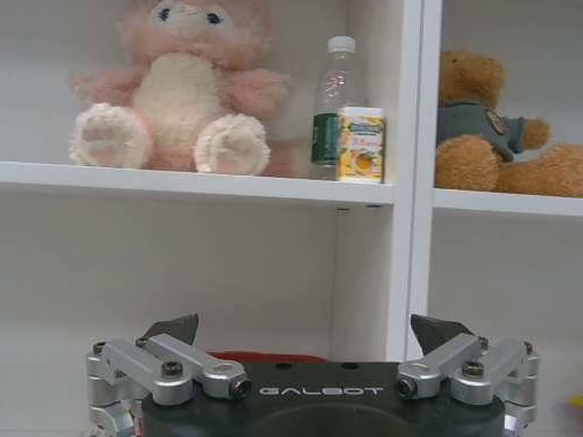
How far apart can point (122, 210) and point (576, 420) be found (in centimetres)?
76.1

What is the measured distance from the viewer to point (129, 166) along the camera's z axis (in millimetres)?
426

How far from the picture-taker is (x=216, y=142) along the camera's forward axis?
16.66 inches

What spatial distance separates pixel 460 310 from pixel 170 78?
52.3 centimetres

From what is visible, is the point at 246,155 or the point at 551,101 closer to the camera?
the point at 246,155

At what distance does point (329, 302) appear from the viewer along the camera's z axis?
0.658 meters

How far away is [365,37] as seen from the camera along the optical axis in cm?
55.2

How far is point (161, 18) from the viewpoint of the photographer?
52.2 cm

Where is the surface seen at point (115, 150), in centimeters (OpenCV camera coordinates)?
(-16.4, -6.3, 41.5)

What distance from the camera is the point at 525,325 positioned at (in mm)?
696

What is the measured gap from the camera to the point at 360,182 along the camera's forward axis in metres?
0.452

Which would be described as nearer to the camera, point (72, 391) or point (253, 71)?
point (253, 71)

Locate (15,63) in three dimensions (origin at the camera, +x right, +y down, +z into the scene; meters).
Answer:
(-0.377, -0.212, 0.604)

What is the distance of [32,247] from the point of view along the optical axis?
60.7cm

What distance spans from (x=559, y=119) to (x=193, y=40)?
1.858 ft

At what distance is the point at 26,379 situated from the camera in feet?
1.992

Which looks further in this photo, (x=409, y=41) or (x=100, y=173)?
(x=409, y=41)

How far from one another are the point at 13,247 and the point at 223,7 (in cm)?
42.3

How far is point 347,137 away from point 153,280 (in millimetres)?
347

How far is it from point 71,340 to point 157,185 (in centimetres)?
34.8

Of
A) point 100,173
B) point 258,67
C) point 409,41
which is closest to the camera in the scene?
point 100,173

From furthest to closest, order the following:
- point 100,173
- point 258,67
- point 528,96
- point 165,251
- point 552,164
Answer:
point 528,96 > point 165,251 > point 258,67 > point 552,164 > point 100,173

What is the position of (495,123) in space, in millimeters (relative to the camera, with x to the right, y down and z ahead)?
(255, -120, 568)
